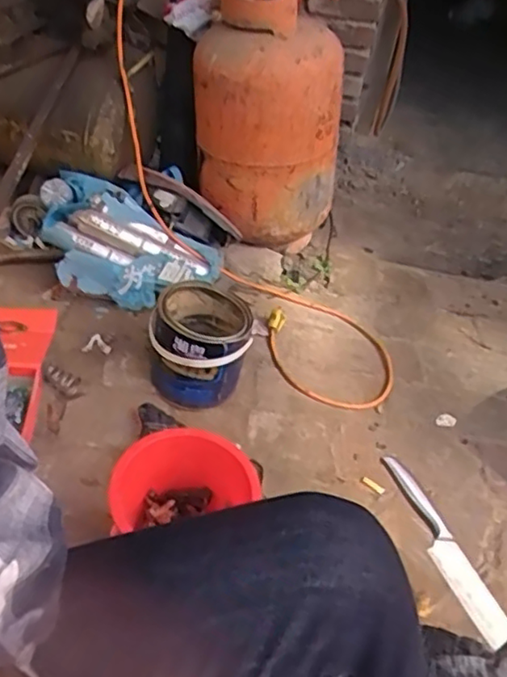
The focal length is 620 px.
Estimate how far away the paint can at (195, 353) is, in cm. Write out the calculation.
Edges: (201, 282), (201, 409)
Real size ≈ 22.3 cm
Size in the image = 409 - 282 = 127 px
Distance = focal length · real size / size in the image = 620 · 22.3 / 127 = 108.9 cm
